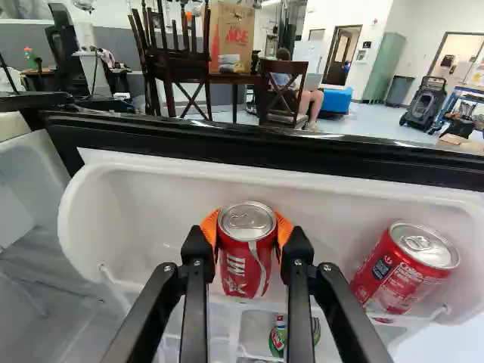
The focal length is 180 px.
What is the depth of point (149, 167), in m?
0.166
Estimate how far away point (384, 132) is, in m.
3.265
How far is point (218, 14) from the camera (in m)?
1.810
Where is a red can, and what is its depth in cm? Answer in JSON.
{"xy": [246, 223], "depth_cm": 16.7}
